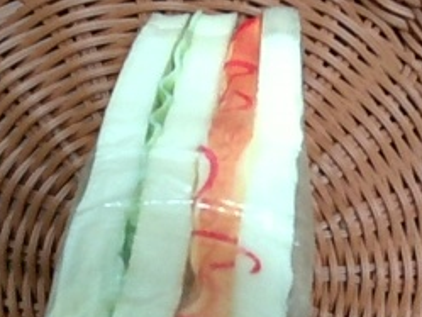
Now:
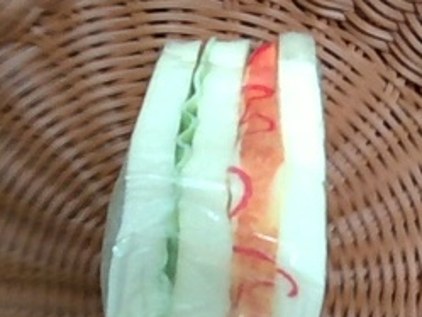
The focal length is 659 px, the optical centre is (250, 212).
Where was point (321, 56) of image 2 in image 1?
[335, 32]
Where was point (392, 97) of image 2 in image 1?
[409, 80]
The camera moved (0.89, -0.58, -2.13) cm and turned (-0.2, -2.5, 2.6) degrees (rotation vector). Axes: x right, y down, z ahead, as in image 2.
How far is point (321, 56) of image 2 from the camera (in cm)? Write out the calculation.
Same point in image 1: (335, 32)
Lens distortion: small
Without the rotation = (335, 32) rotated by (0.2, 2.5, -2.6) degrees = (356, 24)
Shift in x = 356 − 321 = 35 px
Pixels from centre = 356 − 250 = 106 px
Depth = (focal length × move right − pixels from centre × move ahead) / shift = (659 × 0.89 − 106 × (-2.13)) / 35 = (586.51 − (-225.78)) / 35 = 812.29 / 35 = 23.2 cm
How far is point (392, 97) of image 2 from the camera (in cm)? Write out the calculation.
Same point in image 1: (409, 80)
Lens distortion: small
Without the rotation = (409, 80) rotated by (0.2, 2.5, -2.6) degrees = (434, 68)
Shift in x = 434 − 392 = 42 px
Pixels from centre = 434 − 250 = 184 px
Depth = (focal length × move right − pixels from centre × move ahead) / shift = (659 × 0.89 − 184 × (-2.13)) / 42 = (586.51 − (-391.92)) / 42 = 978.43 / 42 = 23.3 cm
